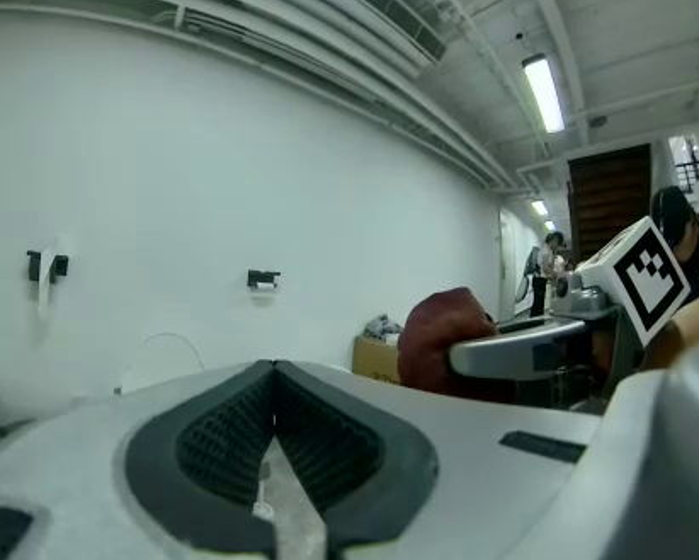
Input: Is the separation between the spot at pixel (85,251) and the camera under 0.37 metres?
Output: no
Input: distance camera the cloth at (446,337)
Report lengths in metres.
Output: 0.21 metres
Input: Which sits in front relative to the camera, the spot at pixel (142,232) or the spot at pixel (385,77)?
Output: the spot at pixel (142,232)
